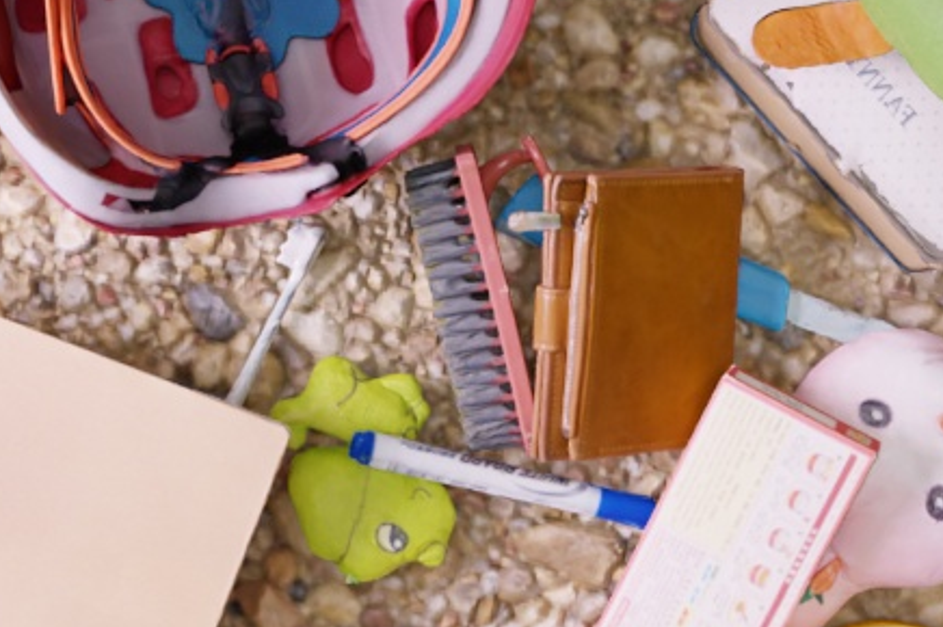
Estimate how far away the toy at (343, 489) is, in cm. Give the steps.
Opposite edges: (331, 355), (387, 576)
Actual size across the line of sight ~ 10.5 cm
Size in the image = sqrt((387 - 331)**2 + (576 - 355)**2) = 228 px
Focal length ~ 1980 px
Distance = focal length * actual size / size in the image = 1980 * 10.5 / 228 = 91.2 cm
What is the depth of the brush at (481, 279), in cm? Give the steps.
Opposite edges: (527, 139), (513, 449)
Actual size across the line of sight ~ 14.1 cm
Size in the image = sqrt((527 - 513)**2 + (449 - 139)**2) = 310 px
Distance = focal length * actual size / size in the image = 1980 * 14.1 / 310 = 90.1 cm
